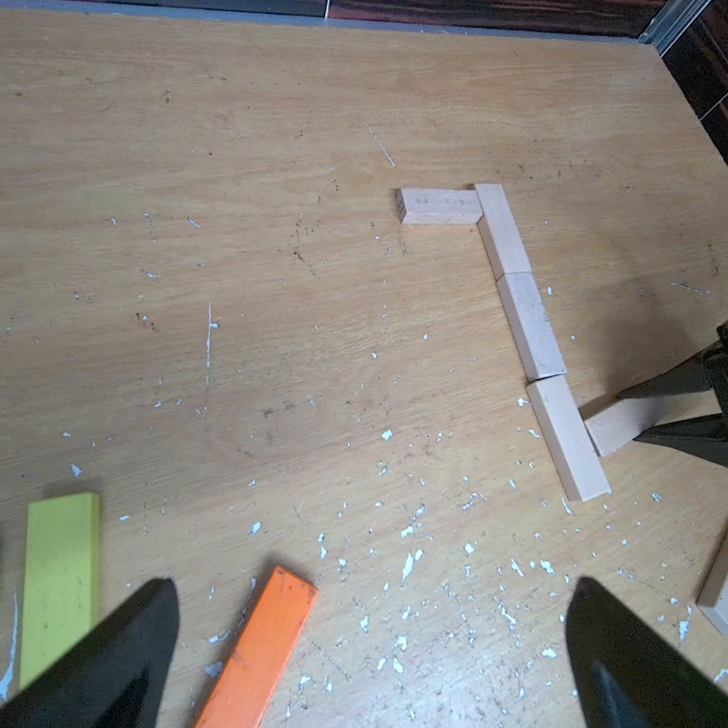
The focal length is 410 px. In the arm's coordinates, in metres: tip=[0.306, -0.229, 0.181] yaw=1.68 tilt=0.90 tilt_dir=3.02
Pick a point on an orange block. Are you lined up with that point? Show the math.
Orange block: at (238, 704)
Going straight down, the gripper lands at: (287, 570)
Gap right in the picture ~ -0.021 m
Gap up in the picture ~ -0.058 m
Picture right, in the arm's axes = (cos(yaw), sin(yaw)) = (cos(1.68), sin(1.68)) = (-0.109, 0.994)
Picture up, in the arm's axes = (-sin(yaw), cos(yaw)) = (-0.994, -0.109)
Move = gap right * picture right + gap up * picture up = -0.021 * (-0.109, 0.994) + (-0.058) * (-0.994, -0.109) = (0.060, -0.015) m
New position = tip + move = (0.306, -0.229) + (0.060, -0.015) = (0.366, -0.244) m
Distance to move = sqrt(0.060**2 + (-0.015)**2) = 0.062 m
Lined up (within 0.02 m)? 0.062 >= 0.02, so no
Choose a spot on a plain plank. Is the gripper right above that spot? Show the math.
Plain plank: at (557, 415)
Going straight down, the gripper lands at: (287, 570)
Gap right in the picture ~ 0.203 m
Gap up in the picture ~ 0.101 m
Picture right, in the arm's axes = (cos(yaw), sin(yaw)) = (cos(1.68), sin(1.68)) = (-0.109, 0.994)
Picture up, in the arm's axes = (-sin(yaw), cos(yaw)) = (-0.994, -0.109)
Move = gap right * picture right + gap up * picture up = 0.203 * (-0.109, 0.994) + 0.101 * (-0.994, -0.109) = (-0.123, 0.191) m
New position = tip + move = (0.306, -0.229) + (-0.123, 0.191) = (0.183, -0.038) m
Distance to move = sqrt((-0.123)**2 + 0.191**2) = 0.227 m
Lined up (within 0.02 m)? 0.227 >= 0.02, so no
